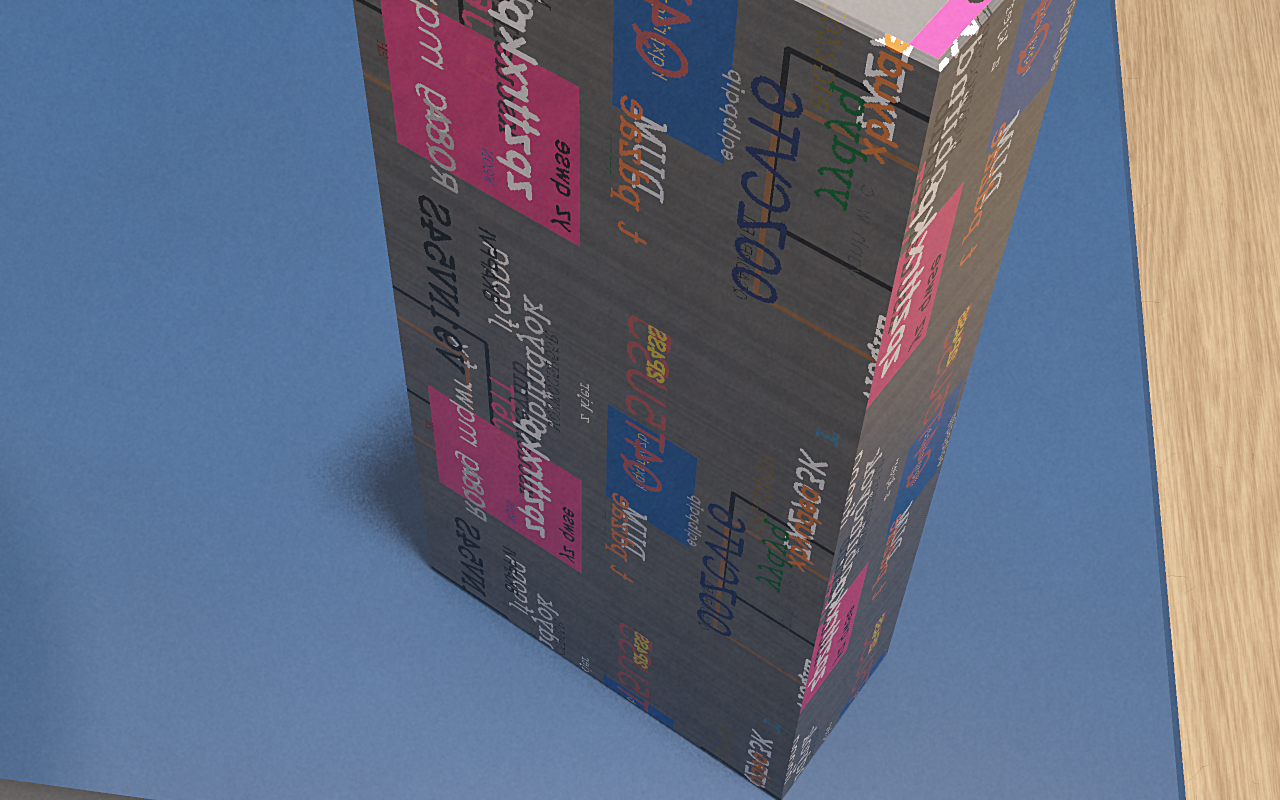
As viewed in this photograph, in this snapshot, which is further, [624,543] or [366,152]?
[366,152]

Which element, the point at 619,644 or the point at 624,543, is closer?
the point at 624,543

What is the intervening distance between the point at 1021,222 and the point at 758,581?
176 millimetres

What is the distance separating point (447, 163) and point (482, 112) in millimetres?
17

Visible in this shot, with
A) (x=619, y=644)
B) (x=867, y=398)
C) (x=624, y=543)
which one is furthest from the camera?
(x=619, y=644)

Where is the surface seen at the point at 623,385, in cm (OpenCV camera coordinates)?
(-0.2, -0.2, 27.3)

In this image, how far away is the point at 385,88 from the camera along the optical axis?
25.6 centimetres

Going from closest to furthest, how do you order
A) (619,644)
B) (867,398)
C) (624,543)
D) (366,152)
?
(867,398)
(624,543)
(619,644)
(366,152)

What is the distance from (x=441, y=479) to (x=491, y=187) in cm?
9.4

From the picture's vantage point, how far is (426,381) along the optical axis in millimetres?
313

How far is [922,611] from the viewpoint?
36.9cm

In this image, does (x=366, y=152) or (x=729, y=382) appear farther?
(x=366, y=152)

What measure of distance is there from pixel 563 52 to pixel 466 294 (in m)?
0.066

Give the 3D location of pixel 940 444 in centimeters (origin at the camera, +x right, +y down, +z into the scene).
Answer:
(5.0, 0.7, 29.6)

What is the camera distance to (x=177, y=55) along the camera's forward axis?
0.458 meters

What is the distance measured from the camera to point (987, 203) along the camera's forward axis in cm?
23.7

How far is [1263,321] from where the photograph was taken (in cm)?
133.1

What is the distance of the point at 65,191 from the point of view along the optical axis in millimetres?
430

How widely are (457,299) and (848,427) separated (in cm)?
7.4

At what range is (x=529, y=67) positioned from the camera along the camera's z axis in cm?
23.2

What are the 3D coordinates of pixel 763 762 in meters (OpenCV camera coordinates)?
(0.023, 0.068, 0.336)

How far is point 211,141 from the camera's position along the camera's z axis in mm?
441

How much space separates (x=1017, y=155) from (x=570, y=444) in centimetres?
9.4
